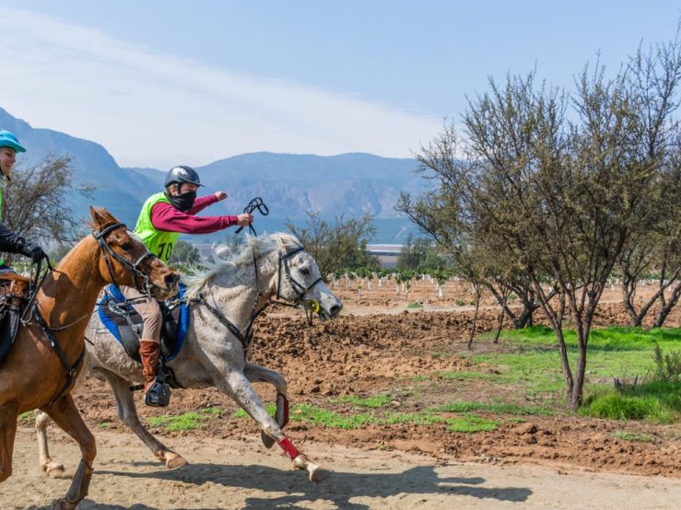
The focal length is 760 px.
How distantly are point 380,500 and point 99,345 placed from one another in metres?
3.38

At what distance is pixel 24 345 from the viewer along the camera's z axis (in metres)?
5.89

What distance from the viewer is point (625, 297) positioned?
3146cm

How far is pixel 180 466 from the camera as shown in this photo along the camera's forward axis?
23.8ft

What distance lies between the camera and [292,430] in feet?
34.7

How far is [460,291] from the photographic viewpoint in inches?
2173

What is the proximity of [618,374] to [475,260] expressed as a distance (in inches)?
169

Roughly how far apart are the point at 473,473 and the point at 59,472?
14.7 ft

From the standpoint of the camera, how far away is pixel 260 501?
7.34m

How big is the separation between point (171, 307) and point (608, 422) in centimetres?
728

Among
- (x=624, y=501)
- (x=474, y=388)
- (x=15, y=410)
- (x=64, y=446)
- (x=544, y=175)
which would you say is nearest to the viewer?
(x=15, y=410)

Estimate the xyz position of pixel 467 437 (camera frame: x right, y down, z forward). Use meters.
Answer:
(1.69, 2.46, 10.50)

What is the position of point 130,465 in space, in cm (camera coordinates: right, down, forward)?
(-239, 241, 846)

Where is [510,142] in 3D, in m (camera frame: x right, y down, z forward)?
(2.58, -1.74, 11.96)

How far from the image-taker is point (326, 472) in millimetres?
7060

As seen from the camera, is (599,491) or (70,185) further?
(70,185)

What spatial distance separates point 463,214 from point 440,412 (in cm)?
337

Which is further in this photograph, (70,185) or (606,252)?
(70,185)

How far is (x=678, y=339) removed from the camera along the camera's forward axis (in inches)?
992

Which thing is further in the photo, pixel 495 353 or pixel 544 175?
pixel 495 353

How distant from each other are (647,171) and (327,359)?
351 inches

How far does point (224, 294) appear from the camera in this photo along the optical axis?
7966mm

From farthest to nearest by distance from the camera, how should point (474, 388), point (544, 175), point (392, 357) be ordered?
point (392, 357), point (474, 388), point (544, 175)
